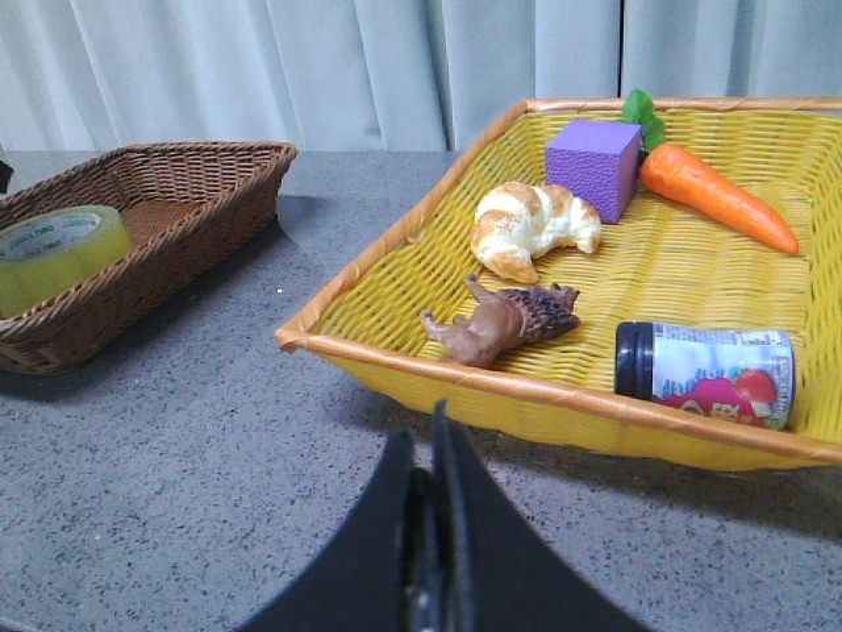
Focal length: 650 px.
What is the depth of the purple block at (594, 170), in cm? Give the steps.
Real size ≈ 7.3 cm
Edge pixels: (546, 166), (635, 174)
Apparent size = sqrt((635 - 546)^2 + (174 - 166)^2) = 89 px
Distance from the camera = focal length * real size / apparent size = 650 * 7.3 / 89 = 53.3 cm
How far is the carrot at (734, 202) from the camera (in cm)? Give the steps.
Real size ≈ 12.3 cm
Edge pixels: (646, 158), (792, 231)
Apparent size = sqrt((792 - 646)^2 + (231 - 158)^2) = 163 px
Distance from the camera = focal length * real size / apparent size = 650 * 12.3 / 163 = 49.0 cm
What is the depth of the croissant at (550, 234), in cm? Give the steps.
Real size ≈ 9.5 cm
Edge pixels: (473, 227), (599, 239)
Apparent size = sqrt((599 - 473)^2 + (239 - 227)^2) = 127 px
Distance from the camera = focal length * real size / apparent size = 650 * 9.5 / 127 = 48.6 cm
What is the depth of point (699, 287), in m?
0.439
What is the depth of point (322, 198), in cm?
68.9
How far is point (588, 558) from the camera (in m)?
0.283
